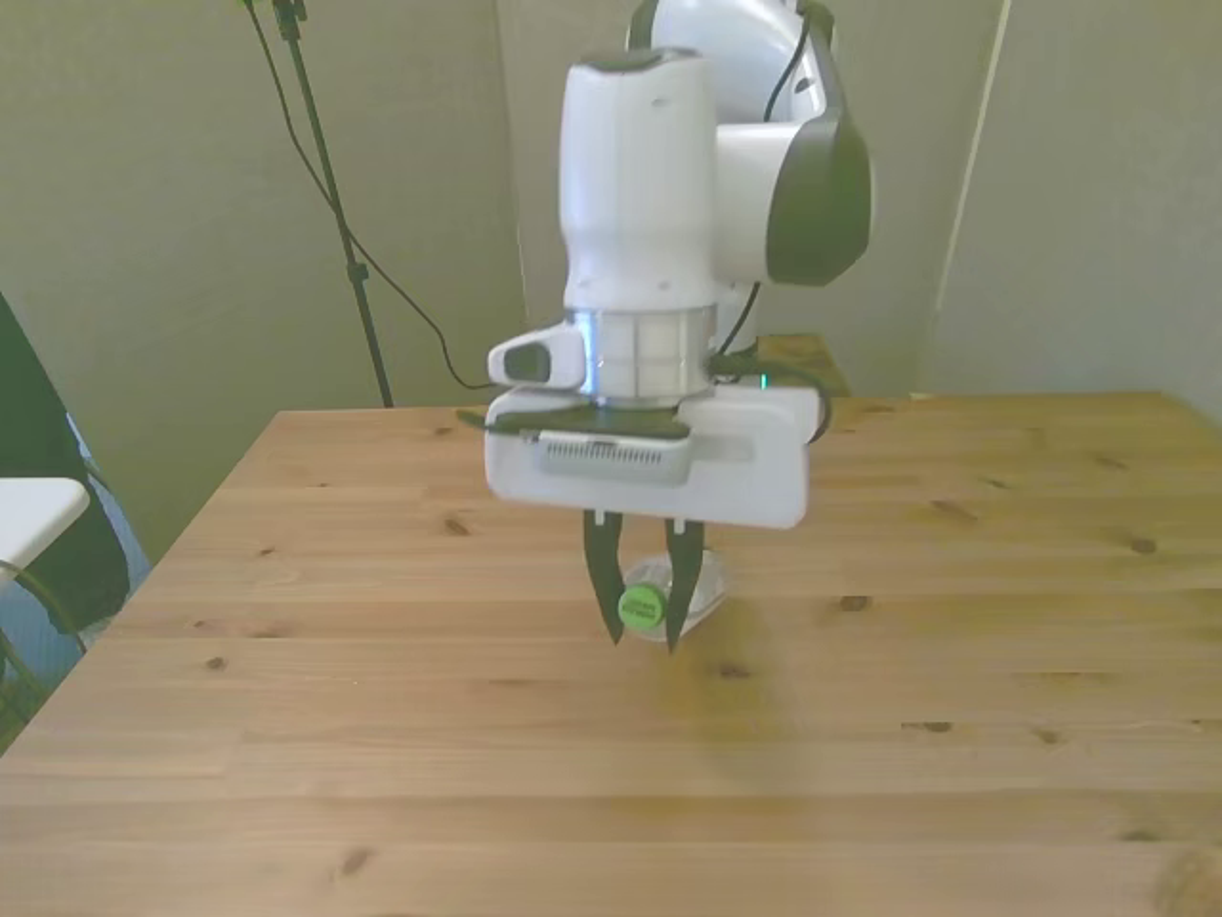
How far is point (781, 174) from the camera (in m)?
0.433
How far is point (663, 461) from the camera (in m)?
0.440
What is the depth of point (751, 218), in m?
0.441
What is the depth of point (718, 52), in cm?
56.9
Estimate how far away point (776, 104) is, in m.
0.553
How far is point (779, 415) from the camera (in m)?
0.410
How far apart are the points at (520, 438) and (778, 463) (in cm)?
15.9
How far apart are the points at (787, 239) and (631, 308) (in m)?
0.117
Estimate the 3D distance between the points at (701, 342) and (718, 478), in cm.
7.9
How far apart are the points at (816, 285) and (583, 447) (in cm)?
17.8
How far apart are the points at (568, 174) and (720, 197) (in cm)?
10.1
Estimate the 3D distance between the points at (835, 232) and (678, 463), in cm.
16.3
